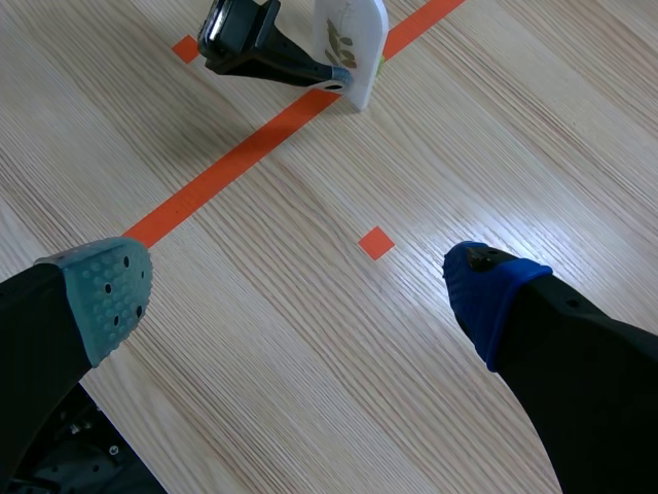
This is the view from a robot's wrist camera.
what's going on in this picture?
a wrist or gripper camera looks down at a light wood-grain surface with orange markings, while another black gripper at the top holds a white item with a leafy print.
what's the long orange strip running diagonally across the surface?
looks like a line of orange tape
If I'm looking through this camera, how far away is the point at (350, 42)? Answer in a sentence.
Measured from the camera, the point at (350, 42) is 27.0 cm away.
What's the z-distance of point (398, 203) from the camera? Answer in a sentence.
The z-distance from the camera to point (398, 203) is 30.7 cm.
Point (214, 89): how much farther than point (443, 418)? Answer in a sentence.
Along the optical axis, point (214, 89) is offset behind point (443, 418) by 4.5 cm.
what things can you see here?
there are gripper fingers with teal and blue tips, another black gripper, a white item with a leaf print, an orange stripe and small orange squares on a wood-grain surface.
Which has the larger depth value, point (368, 298) or point (544, 134)? Answer in a sentence.
Of the pair point (368, 298) and point (544, 134), the one farther out is point (544, 134).
